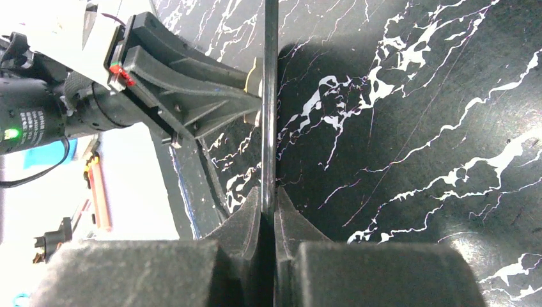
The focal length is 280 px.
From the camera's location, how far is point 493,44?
0.594 feet

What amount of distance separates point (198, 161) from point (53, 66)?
21.5cm

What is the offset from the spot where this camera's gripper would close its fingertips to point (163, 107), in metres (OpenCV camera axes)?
(-0.083, -0.058, 0.083)

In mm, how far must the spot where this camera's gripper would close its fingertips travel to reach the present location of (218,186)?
254

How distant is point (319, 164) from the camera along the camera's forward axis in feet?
0.902

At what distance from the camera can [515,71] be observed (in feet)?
0.568

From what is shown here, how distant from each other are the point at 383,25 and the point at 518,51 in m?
0.096

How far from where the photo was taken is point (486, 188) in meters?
0.182

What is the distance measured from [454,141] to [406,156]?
0.112 ft

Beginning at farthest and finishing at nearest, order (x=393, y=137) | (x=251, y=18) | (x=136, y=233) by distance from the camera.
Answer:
1. (x=136, y=233)
2. (x=251, y=18)
3. (x=393, y=137)

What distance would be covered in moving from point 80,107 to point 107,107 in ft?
0.081

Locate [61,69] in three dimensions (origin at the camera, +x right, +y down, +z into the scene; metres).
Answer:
(-0.210, -0.087, 0.273)

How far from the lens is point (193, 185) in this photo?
0.440m

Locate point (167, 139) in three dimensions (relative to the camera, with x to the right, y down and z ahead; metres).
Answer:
(-0.099, -0.016, 0.264)

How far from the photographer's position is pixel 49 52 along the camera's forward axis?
0.583 ft

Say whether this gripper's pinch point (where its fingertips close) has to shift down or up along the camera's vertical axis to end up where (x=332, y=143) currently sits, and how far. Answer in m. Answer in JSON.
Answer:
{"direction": "up", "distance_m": 0.030}

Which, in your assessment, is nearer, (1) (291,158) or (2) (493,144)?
(2) (493,144)

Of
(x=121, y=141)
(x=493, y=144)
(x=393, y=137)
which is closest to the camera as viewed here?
(x=493, y=144)

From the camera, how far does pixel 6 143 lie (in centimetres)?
18.8

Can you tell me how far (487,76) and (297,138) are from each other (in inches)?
6.50

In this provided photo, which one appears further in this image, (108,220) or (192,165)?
(108,220)

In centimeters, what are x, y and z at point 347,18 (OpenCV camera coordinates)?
(7.0, -12.8, 25.6)

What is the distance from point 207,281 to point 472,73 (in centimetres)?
22.5

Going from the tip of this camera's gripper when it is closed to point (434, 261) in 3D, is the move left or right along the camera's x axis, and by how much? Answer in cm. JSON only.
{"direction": "right", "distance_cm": 2.7}

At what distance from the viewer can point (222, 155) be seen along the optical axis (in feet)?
1.272

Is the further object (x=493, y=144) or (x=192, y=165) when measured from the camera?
(x=192, y=165)

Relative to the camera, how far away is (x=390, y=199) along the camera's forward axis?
0.226 m
